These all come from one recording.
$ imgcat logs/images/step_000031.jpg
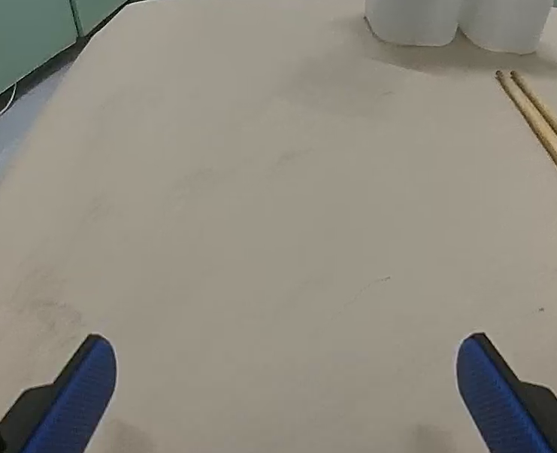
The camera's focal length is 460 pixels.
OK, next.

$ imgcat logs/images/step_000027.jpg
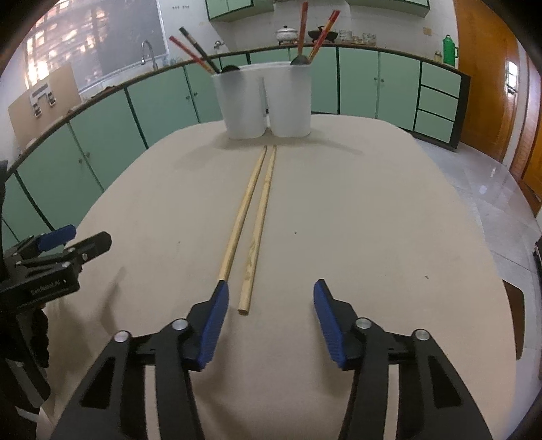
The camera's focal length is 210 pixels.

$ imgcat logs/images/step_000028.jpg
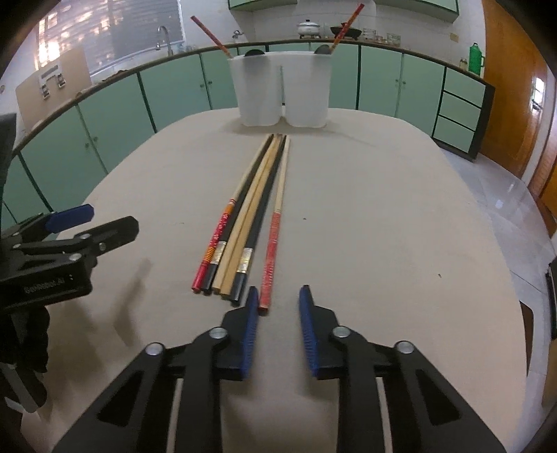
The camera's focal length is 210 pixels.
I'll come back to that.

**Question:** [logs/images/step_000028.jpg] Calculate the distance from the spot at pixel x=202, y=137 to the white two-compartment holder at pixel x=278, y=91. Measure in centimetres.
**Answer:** Looks like 14.7 cm.

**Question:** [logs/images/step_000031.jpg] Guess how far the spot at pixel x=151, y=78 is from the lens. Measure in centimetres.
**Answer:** Close to 28.9 cm.

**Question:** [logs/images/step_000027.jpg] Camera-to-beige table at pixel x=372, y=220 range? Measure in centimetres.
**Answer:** Around 17.4 cm.

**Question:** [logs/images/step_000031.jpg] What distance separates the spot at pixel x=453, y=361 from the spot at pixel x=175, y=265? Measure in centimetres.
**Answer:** Straight line: 11.3 cm.

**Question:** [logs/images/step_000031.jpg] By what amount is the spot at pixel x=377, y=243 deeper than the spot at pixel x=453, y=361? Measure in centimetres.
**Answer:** It's 3.8 cm farther away.

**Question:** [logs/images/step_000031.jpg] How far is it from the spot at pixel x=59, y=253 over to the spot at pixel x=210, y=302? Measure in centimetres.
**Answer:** My estimate is 7.5 cm.

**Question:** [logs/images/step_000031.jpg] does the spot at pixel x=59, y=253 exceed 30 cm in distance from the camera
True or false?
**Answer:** False

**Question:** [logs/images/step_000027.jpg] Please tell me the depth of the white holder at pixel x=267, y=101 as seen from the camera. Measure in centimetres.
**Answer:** About 27.4 cm from the camera.

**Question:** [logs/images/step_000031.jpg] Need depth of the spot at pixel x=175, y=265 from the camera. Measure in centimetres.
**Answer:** The depth is 18.4 cm.

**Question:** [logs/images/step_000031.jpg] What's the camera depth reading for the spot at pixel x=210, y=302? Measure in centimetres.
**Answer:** It's roughly 17.1 cm from the lens.

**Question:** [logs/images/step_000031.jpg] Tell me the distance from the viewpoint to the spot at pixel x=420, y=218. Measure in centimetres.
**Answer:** Depth: 19.6 cm.

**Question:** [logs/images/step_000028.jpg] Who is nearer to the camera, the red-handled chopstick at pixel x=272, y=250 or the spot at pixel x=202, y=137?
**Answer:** The closer one is the red-handled chopstick at pixel x=272, y=250.

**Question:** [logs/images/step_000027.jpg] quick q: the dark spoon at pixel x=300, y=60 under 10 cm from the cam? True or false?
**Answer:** False

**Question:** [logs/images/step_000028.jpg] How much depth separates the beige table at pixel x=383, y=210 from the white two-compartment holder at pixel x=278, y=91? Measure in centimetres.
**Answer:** The gap is 9.5 cm.

